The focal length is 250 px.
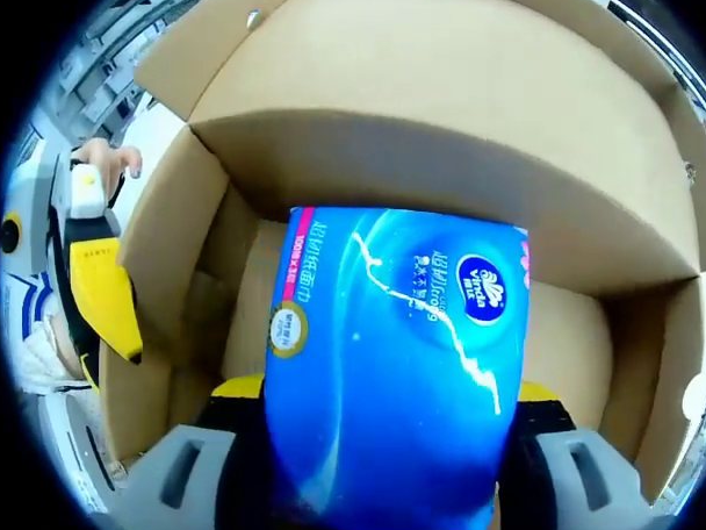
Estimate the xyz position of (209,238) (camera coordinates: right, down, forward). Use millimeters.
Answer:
(-67, -12, 99)

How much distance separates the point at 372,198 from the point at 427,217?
0.03m

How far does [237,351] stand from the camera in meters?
0.13

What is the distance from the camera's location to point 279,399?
0.07 metres

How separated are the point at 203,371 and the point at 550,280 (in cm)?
21.4

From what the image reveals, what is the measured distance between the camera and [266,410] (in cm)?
7.3

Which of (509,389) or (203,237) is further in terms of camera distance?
(203,237)

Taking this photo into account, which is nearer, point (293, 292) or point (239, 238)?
point (293, 292)

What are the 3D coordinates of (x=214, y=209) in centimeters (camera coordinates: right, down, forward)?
(-6.3, -2.5, 9.6)

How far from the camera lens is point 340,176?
0.09 m

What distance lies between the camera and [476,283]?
74 mm

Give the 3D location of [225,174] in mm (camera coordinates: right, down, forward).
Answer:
(-59, -41, 96)

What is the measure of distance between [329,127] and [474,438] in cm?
11.0

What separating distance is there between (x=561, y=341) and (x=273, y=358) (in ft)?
0.54

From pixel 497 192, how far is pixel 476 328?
4.6 cm

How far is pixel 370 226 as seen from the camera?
0.273 feet

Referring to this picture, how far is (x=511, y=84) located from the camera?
5.2cm

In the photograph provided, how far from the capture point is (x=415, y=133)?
0.192 ft

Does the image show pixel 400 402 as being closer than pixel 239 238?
Yes

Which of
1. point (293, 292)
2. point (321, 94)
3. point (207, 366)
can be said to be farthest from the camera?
point (207, 366)

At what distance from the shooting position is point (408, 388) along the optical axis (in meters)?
0.07

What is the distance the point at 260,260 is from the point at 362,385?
0.331ft

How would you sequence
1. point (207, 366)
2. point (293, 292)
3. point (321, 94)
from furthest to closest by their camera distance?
point (207, 366)
point (293, 292)
point (321, 94)
